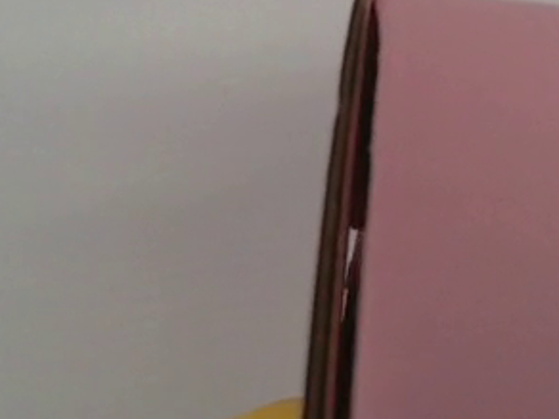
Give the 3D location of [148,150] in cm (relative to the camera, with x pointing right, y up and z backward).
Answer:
(-3.9, 1.8, -22.7)

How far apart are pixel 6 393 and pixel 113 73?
0.099 metres

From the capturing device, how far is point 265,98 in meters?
0.238

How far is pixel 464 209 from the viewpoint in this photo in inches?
1.85

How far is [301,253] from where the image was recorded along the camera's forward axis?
0.218 metres

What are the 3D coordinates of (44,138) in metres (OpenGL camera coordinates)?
(-0.069, 0.021, -0.226)

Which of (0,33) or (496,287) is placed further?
(0,33)

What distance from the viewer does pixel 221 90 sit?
23.8 centimetres

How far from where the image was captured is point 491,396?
0.041 m

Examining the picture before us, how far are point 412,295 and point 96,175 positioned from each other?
7.46 inches

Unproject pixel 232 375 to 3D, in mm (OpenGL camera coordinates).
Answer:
(-12, -44, -202)

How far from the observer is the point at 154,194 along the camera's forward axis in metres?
0.222

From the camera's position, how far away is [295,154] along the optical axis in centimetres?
23.1

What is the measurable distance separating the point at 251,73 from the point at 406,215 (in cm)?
20.1

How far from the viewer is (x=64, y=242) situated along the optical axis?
21.4 cm

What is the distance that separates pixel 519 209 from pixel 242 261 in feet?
0.559

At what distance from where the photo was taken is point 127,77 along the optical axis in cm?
23.7

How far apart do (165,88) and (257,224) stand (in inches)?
2.13
